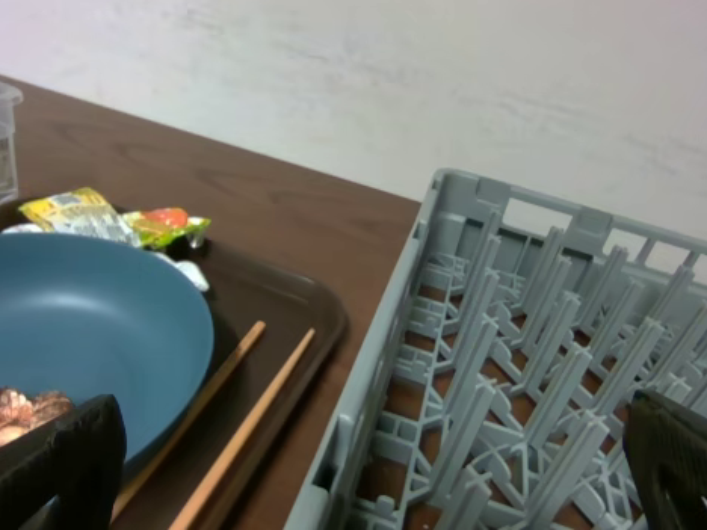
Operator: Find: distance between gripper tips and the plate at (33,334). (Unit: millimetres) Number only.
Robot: 298
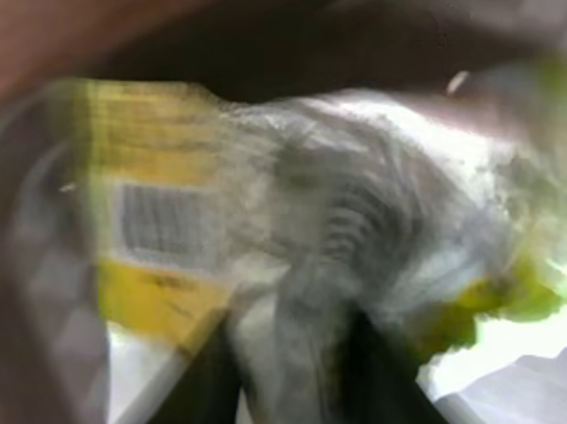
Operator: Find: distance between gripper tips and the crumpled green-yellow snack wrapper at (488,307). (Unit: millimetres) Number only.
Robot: 49
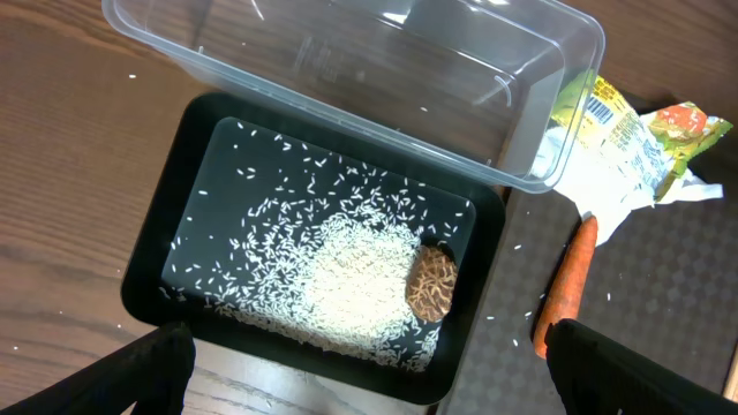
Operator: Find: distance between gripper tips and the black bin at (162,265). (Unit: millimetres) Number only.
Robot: 285
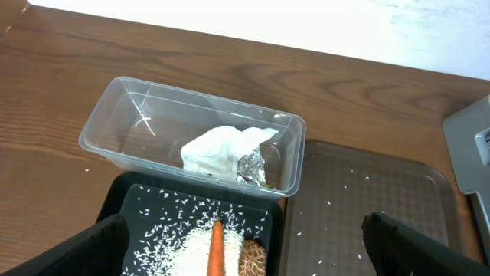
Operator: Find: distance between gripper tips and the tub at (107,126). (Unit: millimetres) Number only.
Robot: 378
